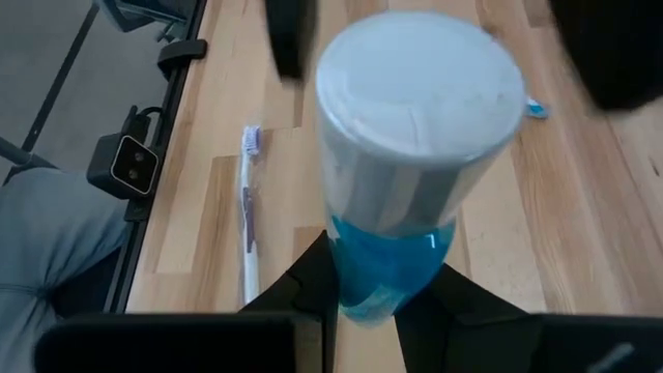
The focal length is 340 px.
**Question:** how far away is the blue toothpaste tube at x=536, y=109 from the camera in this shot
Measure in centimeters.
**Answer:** Looks like 27.4 cm.

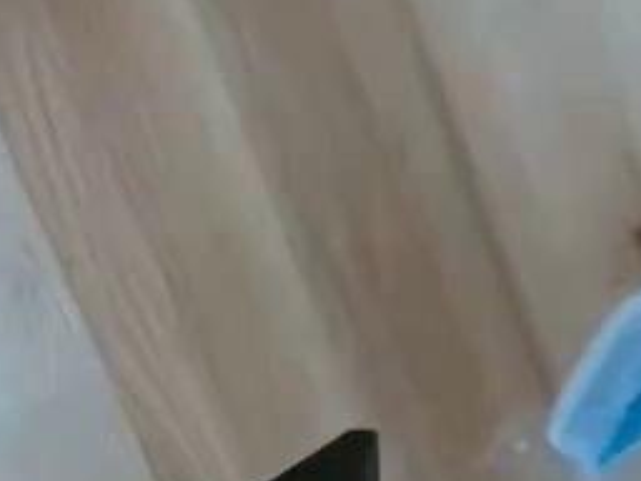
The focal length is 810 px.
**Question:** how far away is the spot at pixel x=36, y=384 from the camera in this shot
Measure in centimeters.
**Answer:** Looks like 16.6 cm.

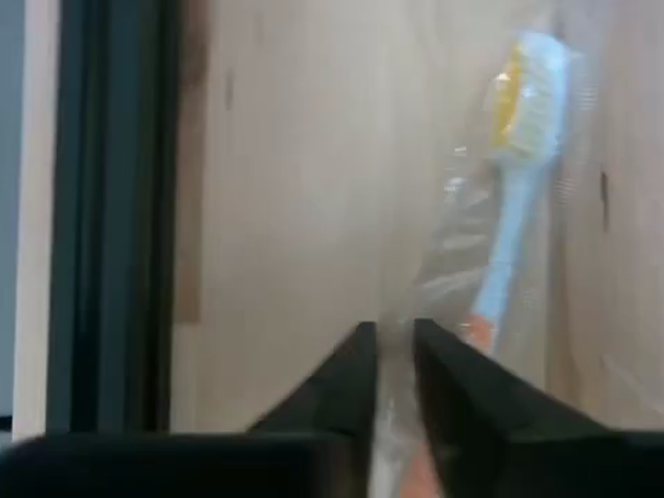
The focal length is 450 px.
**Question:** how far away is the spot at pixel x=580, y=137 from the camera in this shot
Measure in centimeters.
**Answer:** Looks like 9.2 cm.

